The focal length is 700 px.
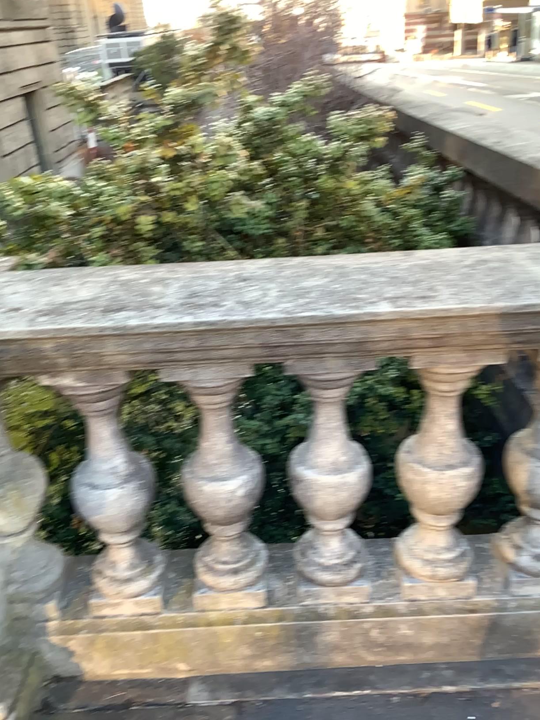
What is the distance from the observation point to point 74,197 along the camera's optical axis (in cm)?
221

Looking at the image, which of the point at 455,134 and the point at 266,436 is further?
the point at 455,134

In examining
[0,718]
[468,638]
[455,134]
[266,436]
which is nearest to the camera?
[0,718]

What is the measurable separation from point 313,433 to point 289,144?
1525 millimetres

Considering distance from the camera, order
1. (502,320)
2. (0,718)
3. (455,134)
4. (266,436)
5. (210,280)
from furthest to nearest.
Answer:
(455,134) > (266,436) > (0,718) > (210,280) > (502,320)

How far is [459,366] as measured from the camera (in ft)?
4.95

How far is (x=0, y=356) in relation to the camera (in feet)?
4.76

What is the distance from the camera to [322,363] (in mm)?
1517

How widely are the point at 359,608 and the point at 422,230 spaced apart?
1867 millimetres

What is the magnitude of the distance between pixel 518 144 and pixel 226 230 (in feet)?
4.56

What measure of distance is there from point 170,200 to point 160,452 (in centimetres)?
93

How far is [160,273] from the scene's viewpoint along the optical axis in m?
1.48

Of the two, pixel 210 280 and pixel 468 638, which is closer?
pixel 210 280

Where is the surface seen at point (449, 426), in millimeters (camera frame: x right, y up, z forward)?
(439, -163, 1715)

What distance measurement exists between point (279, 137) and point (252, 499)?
1.65 meters

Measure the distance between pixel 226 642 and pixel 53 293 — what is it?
1016mm

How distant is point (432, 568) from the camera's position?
70.9 inches

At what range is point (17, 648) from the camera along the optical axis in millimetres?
1764

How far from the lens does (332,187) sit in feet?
9.41

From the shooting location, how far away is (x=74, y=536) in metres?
2.21

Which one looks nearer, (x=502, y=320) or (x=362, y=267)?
(x=502, y=320)

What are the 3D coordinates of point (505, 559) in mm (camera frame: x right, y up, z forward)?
(610, -516, 1808)

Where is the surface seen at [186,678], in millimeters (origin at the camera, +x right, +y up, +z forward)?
(-221, -846, 1866)
